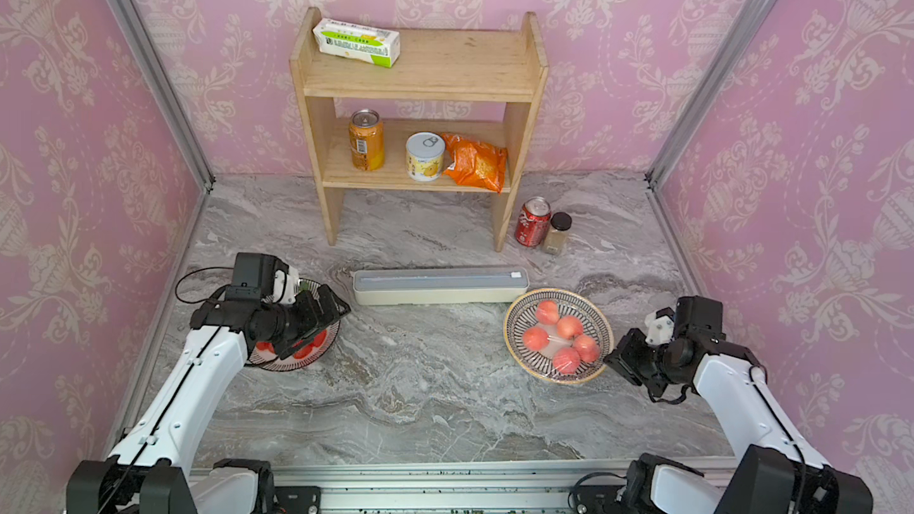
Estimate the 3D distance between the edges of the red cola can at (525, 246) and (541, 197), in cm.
12.2
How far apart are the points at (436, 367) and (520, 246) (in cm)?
35.0
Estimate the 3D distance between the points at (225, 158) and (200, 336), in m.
0.779
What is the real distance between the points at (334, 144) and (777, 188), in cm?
86.0
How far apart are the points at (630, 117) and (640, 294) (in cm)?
42.4
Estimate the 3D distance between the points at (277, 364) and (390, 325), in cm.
23.1
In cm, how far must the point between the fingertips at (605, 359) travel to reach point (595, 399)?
7.7
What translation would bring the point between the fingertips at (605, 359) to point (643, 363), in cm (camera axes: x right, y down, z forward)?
1.2, -2.7, -11.7
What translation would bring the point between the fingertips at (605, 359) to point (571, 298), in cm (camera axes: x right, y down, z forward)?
-2.7, -9.6, 9.9
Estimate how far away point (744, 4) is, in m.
0.906
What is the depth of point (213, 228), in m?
1.126
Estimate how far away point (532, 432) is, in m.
0.831
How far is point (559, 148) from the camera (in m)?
1.194
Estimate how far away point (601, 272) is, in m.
1.047
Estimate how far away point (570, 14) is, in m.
0.931
